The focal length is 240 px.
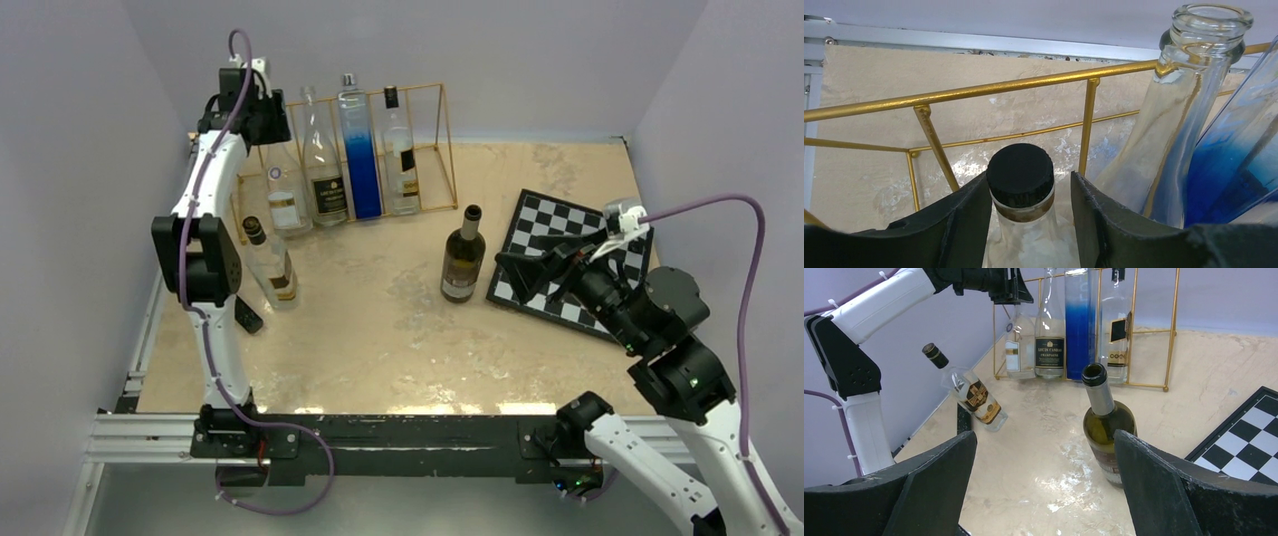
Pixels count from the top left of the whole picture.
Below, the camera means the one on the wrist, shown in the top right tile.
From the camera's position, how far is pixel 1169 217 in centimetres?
16.9

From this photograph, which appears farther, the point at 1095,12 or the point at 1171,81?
the point at 1095,12

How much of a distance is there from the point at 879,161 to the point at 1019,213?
27.4cm

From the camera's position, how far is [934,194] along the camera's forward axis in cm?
30.1

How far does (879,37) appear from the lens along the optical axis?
0.317m

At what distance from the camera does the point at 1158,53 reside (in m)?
0.366

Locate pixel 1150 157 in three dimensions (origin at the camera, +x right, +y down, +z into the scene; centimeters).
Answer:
(6.2, 1.2, 14.0)

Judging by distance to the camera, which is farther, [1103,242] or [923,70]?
[923,70]

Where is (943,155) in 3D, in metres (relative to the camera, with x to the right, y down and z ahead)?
(-0.055, 0.010, 0.129)

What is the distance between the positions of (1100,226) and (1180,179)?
107 millimetres

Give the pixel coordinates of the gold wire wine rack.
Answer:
[1000, 88]

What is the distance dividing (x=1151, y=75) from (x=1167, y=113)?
0.265 m

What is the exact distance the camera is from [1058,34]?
347mm

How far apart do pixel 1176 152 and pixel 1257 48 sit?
0.249ft

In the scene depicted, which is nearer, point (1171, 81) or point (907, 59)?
point (1171, 81)

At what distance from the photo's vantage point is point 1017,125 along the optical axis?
1.057 feet

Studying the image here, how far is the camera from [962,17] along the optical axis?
1.030 ft

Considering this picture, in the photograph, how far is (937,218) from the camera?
7.8 centimetres
